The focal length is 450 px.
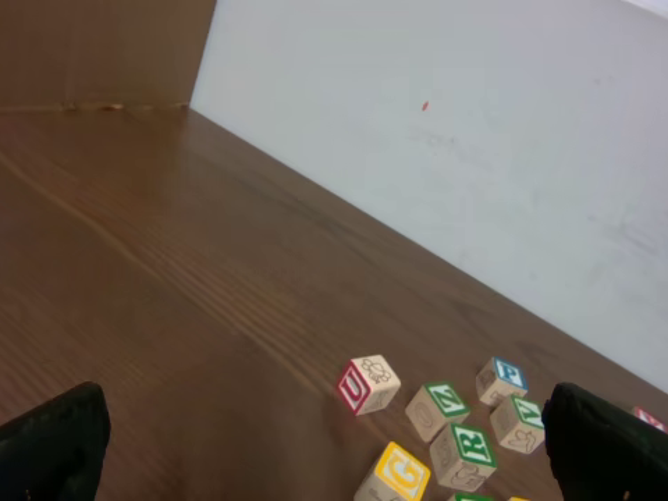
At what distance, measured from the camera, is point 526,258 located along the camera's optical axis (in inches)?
23.08

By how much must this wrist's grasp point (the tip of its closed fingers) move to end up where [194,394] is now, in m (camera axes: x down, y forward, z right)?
(0.059, 0.194, -0.087)

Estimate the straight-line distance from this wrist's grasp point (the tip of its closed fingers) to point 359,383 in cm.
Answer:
23.8

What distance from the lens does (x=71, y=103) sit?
547 millimetres

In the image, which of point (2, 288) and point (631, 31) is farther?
point (631, 31)

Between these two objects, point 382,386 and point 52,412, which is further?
point 382,386

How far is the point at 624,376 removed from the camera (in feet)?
1.82

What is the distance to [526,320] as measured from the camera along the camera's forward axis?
573 mm

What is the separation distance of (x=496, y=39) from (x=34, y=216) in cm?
51.5

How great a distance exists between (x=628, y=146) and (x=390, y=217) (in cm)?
29.2

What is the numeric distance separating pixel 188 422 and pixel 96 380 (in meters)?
0.06

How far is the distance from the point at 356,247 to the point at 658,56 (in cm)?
37.7

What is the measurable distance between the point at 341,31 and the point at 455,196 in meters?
0.27

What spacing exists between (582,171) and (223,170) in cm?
43.7

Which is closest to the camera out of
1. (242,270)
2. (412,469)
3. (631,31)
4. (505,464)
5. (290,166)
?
(412,469)

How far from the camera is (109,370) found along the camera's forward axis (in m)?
0.28

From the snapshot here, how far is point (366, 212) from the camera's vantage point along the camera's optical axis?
2.150 ft

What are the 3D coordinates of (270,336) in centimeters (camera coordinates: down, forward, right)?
(6.9, 36.4, -5.1)

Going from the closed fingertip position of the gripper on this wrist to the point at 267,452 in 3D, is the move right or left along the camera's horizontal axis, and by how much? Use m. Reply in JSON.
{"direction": "left", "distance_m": 0.038}

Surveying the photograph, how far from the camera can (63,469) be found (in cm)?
8.0

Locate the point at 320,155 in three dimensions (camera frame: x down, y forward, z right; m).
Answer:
(-0.138, 0.657, -0.019)

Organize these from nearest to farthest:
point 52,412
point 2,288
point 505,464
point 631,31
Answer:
1. point 52,412
2. point 2,288
3. point 505,464
4. point 631,31

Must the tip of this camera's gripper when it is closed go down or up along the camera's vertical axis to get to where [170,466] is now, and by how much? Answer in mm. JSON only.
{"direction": "down", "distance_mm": 85}

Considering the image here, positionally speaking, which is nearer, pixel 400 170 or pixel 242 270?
pixel 242 270

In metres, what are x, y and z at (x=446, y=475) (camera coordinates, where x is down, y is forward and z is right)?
(0.151, 0.304, 0.075)

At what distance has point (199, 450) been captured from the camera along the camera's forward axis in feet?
0.85

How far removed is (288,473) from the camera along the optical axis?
0.888ft
